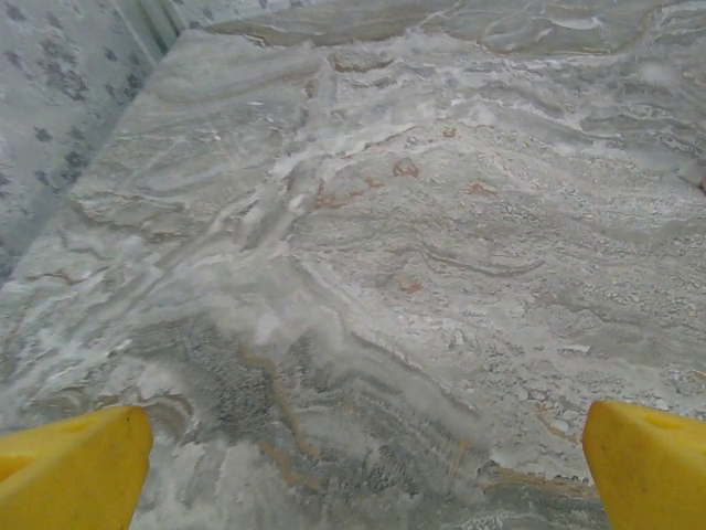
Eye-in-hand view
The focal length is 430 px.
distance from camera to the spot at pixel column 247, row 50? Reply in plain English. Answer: The spot at pixel column 247, row 50 sits 0.360 metres from the camera.
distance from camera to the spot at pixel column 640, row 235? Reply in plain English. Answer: The spot at pixel column 640, row 235 sits 0.174 metres from the camera.
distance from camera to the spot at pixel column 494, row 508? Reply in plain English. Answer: The spot at pixel column 494, row 508 sits 0.132 metres from the camera.
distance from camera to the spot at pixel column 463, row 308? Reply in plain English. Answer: The spot at pixel column 463, row 308 sits 0.174 metres from the camera.
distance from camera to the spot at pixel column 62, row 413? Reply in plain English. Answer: The spot at pixel column 62, row 413 sits 0.191 metres from the camera.
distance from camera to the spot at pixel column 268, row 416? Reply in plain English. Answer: The spot at pixel column 268, row 416 sits 0.168 metres from the camera.
